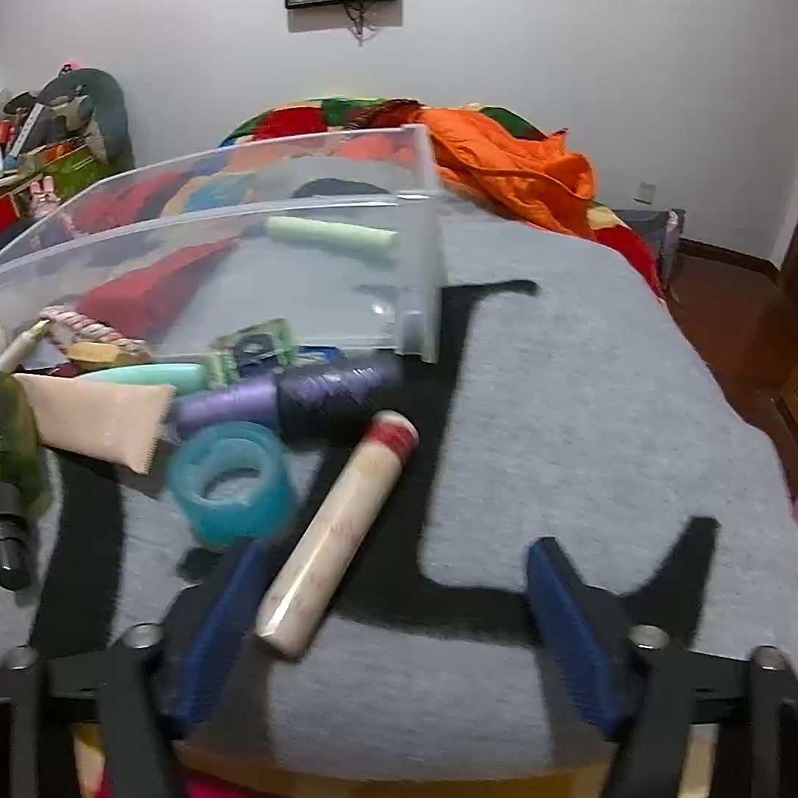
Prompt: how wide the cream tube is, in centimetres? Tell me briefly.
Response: 1.5 centimetres

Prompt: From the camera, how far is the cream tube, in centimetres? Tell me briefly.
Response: 12.5 centimetres, roughly.

